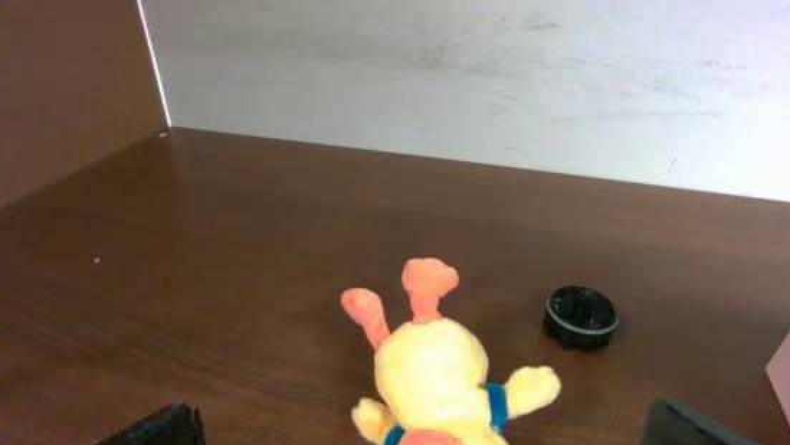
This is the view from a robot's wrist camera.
Would it be accurate to say the small round black cap at pixel (579, 321) is farther from the camera than the yellow plush duck?
Yes.
If this photo were flipped top to bottom, would the small round black cap at pixel (579, 321) appear to the right or left of the yellow plush duck?
Right.
A horizontal scan of the image sees the small round black cap at pixel (579, 321) before the yellow plush duck. At which edge, left or right, does the scan finish?
Left.
Suppose a lens blur is added that grows stronger with distance from the camera. Which of the small round black cap at pixel (579, 321) or the yellow plush duck would be more blurred?
The small round black cap.
Sorting the small round black cap at pixel (579, 321) and the yellow plush duck by pixel row counted from the top, smallest first, which ends up first in the list: the small round black cap at pixel (579, 321) or the yellow plush duck?
The small round black cap.
If this photo were flipped upside down, would the small round black cap at pixel (579, 321) appear below the yellow plush duck?
Yes.
